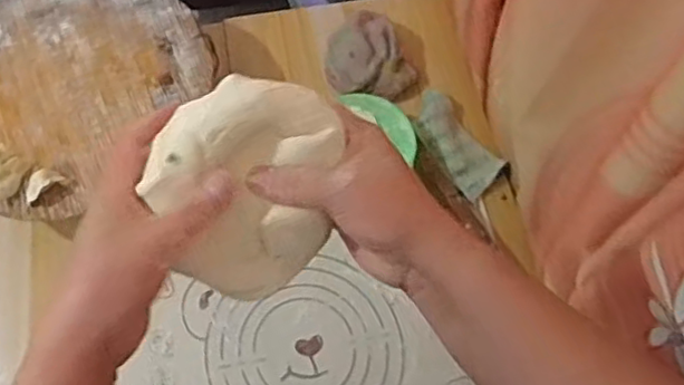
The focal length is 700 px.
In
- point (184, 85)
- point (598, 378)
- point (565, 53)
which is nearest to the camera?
point (598, 378)

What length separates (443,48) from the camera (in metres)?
1.070

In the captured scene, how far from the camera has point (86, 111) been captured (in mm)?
853

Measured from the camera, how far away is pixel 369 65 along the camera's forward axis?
997 mm

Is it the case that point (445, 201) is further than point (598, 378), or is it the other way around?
point (445, 201)

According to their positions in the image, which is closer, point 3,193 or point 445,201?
point 3,193

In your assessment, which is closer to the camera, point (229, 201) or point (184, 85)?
point (229, 201)

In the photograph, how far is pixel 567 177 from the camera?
80.9cm

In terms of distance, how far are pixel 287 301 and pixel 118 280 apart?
54.2 centimetres

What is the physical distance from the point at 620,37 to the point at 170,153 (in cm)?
44.4

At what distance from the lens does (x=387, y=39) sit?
1.008m

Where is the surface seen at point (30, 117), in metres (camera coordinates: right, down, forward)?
(-0.390, -0.093, 0.841)

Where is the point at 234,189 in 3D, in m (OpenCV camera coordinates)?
(-0.062, -0.003, 0.398)

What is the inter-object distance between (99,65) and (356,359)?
48.6cm

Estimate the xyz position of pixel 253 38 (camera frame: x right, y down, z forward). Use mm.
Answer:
(-136, -235, 1044)

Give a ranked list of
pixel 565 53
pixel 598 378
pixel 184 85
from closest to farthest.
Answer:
pixel 598 378
pixel 565 53
pixel 184 85

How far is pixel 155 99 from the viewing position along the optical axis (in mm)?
861

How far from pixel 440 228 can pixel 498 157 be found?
23.70 inches

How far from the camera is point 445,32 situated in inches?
41.72

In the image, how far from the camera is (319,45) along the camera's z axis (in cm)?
103.9

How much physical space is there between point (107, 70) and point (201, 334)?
35.1cm

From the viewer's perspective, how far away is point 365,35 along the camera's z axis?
3.329 feet

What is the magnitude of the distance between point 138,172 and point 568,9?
457 millimetres
